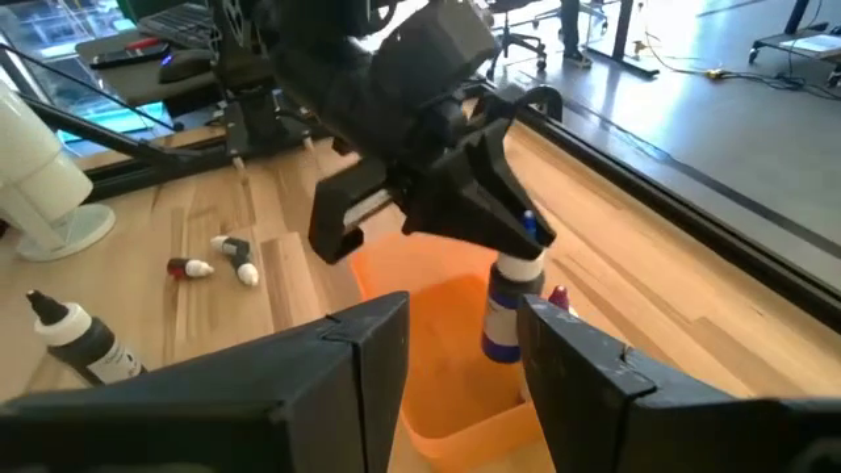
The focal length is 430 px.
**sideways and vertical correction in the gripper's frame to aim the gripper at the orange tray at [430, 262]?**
left by 0.9 cm and down by 10.8 cm

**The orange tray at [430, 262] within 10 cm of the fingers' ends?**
nope

